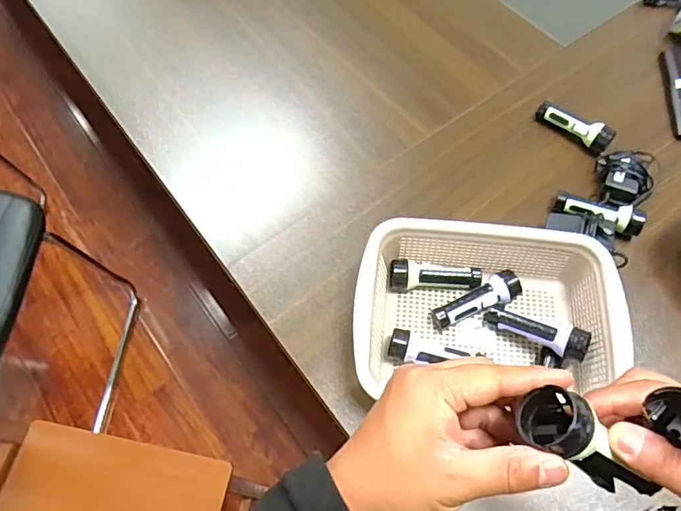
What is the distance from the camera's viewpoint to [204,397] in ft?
4.03

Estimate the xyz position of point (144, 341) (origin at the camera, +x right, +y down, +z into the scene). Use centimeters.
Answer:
(-47.3, 20.8, 129.3)

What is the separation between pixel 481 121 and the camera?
0.73m

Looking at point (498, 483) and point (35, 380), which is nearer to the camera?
point (498, 483)

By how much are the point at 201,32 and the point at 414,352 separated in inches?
23.00

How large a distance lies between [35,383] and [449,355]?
1.07 m

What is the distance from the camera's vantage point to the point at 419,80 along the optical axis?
76.1cm

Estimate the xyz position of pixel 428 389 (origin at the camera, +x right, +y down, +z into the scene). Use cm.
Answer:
(4.6, 7.0, 27.7)

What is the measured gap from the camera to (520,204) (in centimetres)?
66.3

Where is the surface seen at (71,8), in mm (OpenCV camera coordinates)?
(-412, -377, 818)

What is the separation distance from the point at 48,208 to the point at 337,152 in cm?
108.7

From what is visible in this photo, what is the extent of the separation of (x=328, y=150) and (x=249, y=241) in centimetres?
16.9

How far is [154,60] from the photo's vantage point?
78.6cm

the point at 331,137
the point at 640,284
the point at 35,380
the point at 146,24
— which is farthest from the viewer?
the point at 35,380

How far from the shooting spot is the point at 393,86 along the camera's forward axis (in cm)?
75.8

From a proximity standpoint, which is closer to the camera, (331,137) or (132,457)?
(331,137)

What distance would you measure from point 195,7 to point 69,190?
856mm

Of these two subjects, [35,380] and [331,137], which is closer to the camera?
[331,137]

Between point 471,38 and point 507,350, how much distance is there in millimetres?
478

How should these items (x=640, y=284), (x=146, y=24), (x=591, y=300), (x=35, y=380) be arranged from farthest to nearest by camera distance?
(x=35, y=380)
(x=146, y=24)
(x=640, y=284)
(x=591, y=300)

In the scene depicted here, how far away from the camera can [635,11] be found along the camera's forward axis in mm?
818

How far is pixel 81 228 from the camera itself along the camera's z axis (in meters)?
1.43

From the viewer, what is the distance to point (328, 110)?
74.5 cm
